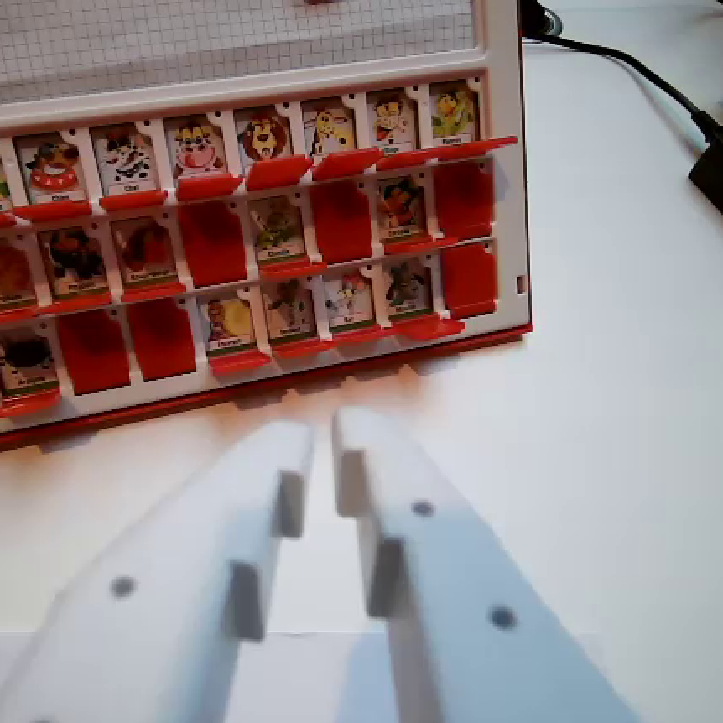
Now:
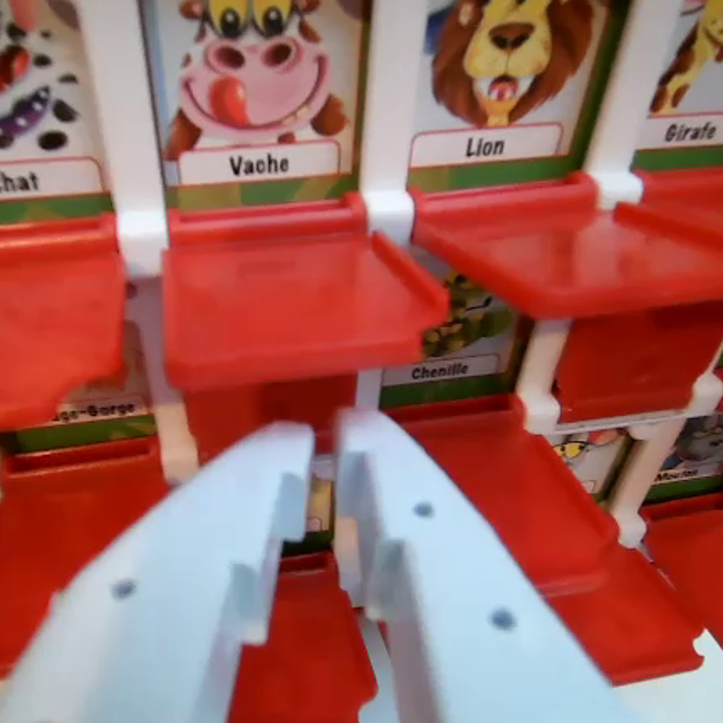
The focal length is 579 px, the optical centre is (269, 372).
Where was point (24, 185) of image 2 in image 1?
[135, 188]
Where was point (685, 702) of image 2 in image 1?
[449, 418]
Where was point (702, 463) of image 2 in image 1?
[415, 301]
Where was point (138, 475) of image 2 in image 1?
[171, 285]
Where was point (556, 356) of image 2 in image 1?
[314, 236]
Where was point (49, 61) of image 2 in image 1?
[142, 154]
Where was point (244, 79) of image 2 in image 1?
[193, 154]
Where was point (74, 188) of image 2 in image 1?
[148, 188]
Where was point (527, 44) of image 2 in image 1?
[268, 139]
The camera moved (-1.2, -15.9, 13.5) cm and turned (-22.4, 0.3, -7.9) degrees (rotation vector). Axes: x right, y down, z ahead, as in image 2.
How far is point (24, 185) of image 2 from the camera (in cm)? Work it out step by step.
Match in image 1: (135, 188)
Lens distortion: small
Without the rotation = (135, 188) rotated by (22.4, -0.3, 7.9) degrees = (149, -138)
Parallax in y = -138 - 185 = -323 px
Pixels from centre = -138 - 372 = -510 px
Depth = (focal length · move down - pixels from centre · move ahead) / parallax = (579 · (-15.9) - (-510) · 13.5) / (-323) = (-9206.1 - (-6885)) / (-323) = -2321.1 / (-323) = 7.2 cm
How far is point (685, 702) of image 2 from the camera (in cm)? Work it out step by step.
Match in image 1: (449, 418)
Lens distortion: small
Without the rotation = (449, 418) rotated by (22.4, -0.3, 7.9) degrees = (460, 212)
Parallax in y = 212 - 702 = -490 px
Pixels from centre = 212 - 372 = -160 px
Depth = (focal length · move down - pixels from centre · move ahead) / parallax = (579 · (-15.9) - (-160) · 13.5) / (-490) = (-9206.1 - (-2160)) / (-490) = -7046.1 / (-490) = 14.4 cm
